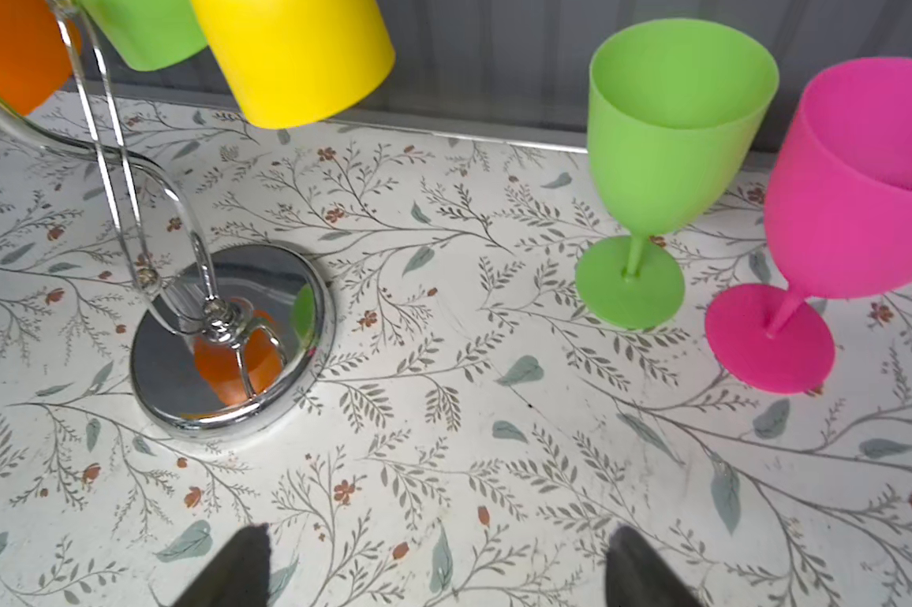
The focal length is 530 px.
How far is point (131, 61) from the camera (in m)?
0.30
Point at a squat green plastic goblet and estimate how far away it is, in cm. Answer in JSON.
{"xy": [682, 75], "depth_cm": 29.2}
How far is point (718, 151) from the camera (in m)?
0.24
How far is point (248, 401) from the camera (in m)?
0.34
